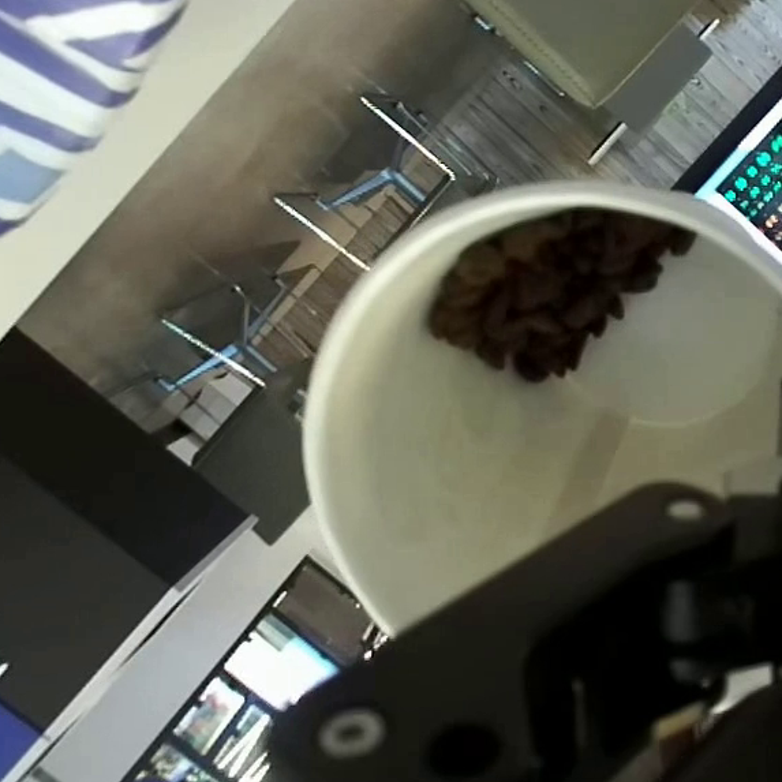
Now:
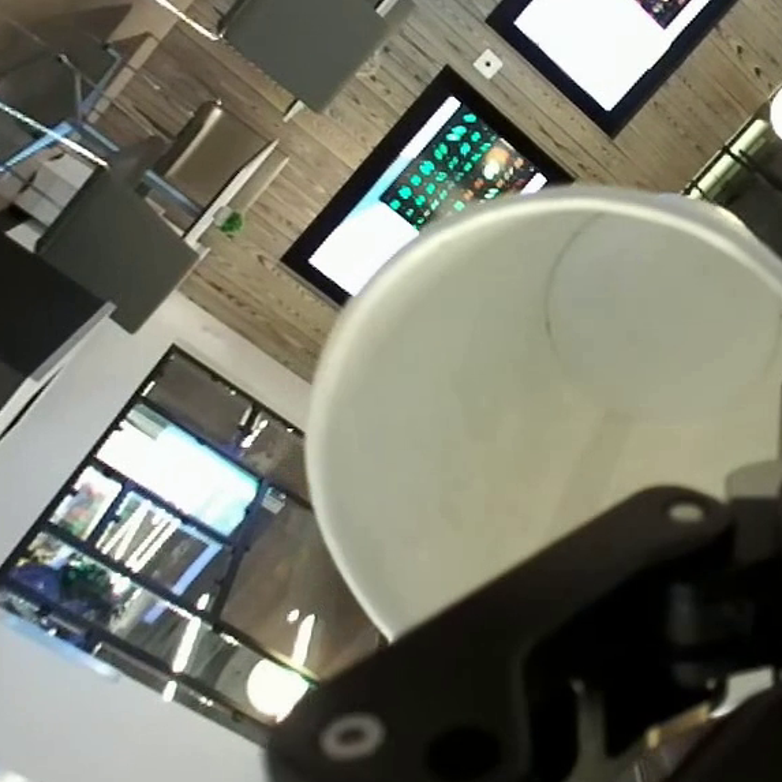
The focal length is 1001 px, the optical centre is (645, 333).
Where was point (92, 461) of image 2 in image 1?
[219, 673]
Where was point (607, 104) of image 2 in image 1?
hidden
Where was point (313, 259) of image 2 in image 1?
hidden
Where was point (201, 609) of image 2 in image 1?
out of view
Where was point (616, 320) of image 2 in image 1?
hidden
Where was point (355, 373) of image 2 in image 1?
moved
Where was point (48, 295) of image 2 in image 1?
[199, 507]
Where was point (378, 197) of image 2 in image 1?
hidden
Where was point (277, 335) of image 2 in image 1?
hidden
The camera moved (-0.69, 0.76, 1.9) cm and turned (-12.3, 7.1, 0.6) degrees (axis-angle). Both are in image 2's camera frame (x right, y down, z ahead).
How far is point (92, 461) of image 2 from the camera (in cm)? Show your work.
Match in image 1: (219, 673)
Lens distortion: small
Without the rotation = (219, 673) rotated by (12.3, -7.1, -0.6) degrees = (92, 464)
Disparity in y = 464 - 461 = 3 px, too small to triangulate
Estimated depth ≈ 399.3 cm
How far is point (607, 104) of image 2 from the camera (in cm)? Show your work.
Match in image 1: hidden, so can't triangulate
Estimated depth ≈ 473.5 cm
